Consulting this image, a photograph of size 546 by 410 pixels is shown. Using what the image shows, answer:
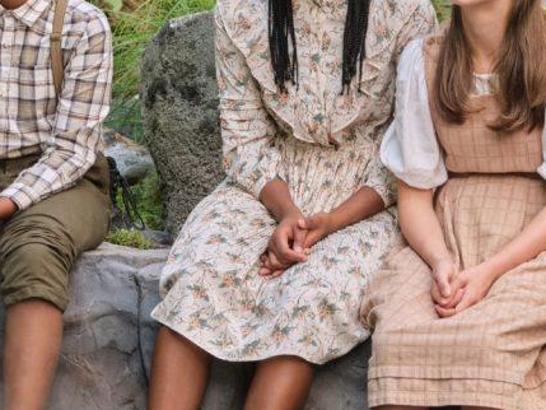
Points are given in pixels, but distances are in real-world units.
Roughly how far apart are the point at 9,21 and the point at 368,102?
3.76ft

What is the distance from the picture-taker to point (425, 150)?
3892mm

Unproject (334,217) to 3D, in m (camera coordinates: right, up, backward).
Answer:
(0.18, -0.03, -4.00)

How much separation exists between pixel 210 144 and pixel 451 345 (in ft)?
6.28

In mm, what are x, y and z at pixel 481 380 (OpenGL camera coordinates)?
(525, -441, -3474)

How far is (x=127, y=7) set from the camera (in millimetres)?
6928

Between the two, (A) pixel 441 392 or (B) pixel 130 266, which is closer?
(A) pixel 441 392

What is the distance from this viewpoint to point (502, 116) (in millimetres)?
3809

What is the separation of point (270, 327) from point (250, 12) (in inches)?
41.3

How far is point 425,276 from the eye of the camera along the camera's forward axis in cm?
376

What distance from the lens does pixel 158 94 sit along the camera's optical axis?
5.27 m

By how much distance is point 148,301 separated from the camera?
4.21 meters

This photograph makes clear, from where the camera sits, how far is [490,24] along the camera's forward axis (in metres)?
3.88

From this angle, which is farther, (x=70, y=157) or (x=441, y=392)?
(x=70, y=157)

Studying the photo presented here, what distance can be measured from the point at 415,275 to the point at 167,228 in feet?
5.81

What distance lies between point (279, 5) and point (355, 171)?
56 centimetres

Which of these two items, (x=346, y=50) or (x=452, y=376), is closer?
(x=452, y=376)

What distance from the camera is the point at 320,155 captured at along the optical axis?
4218mm

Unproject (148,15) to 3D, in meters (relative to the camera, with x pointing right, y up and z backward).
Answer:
(-0.57, 0.87, -6.42)

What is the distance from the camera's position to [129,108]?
622 cm

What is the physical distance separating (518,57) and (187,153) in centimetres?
177
